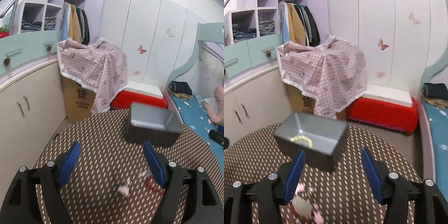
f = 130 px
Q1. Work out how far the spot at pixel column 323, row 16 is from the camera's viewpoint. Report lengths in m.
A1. 1.208

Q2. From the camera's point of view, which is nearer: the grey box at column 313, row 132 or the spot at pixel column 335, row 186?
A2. spot at pixel column 335, row 186

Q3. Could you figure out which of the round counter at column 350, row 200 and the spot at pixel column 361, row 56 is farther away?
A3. spot at pixel column 361, row 56

